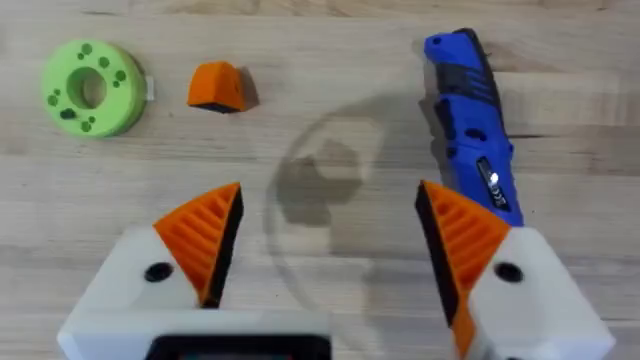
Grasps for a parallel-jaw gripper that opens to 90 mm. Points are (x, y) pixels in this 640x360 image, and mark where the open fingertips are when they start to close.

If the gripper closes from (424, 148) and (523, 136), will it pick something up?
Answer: Yes

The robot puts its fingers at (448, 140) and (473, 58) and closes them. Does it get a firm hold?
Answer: No

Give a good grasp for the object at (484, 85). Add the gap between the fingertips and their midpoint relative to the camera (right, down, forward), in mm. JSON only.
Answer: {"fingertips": [[430, 138], [506, 120]], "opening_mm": 69, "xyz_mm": [129, -40, 328]}

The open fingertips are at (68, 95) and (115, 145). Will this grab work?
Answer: No

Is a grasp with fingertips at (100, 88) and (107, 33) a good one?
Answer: Yes

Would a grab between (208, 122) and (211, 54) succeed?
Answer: Yes

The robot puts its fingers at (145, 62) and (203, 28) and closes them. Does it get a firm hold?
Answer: No

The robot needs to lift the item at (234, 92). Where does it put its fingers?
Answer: [[181, 103], [243, 74]]

